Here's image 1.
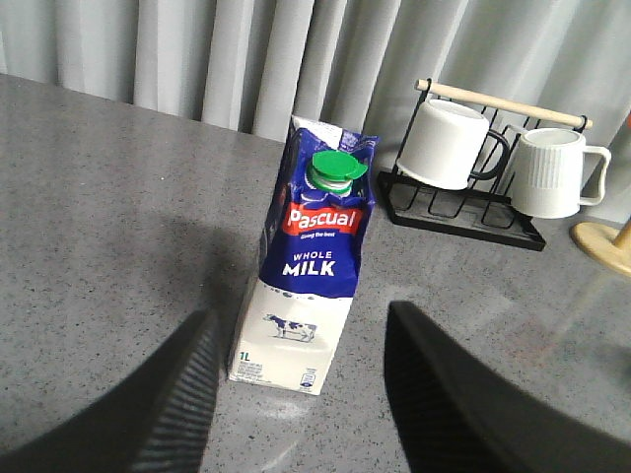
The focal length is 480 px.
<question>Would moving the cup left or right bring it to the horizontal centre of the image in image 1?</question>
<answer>left</answer>
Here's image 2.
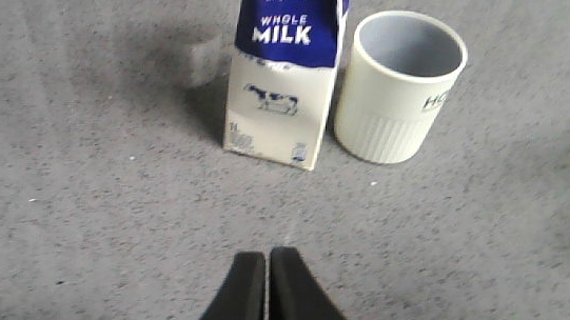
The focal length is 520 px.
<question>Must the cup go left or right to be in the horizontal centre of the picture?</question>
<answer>left</answer>
